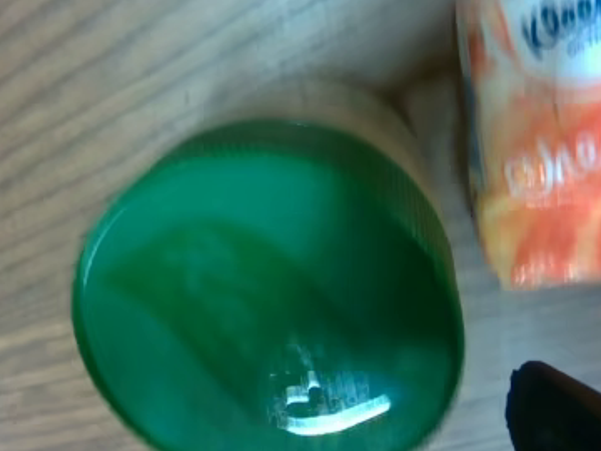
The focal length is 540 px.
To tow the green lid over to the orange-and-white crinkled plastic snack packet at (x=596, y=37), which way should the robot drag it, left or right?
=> Right.
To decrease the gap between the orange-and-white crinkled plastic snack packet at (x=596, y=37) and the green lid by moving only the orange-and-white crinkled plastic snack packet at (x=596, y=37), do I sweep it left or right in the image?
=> Left.
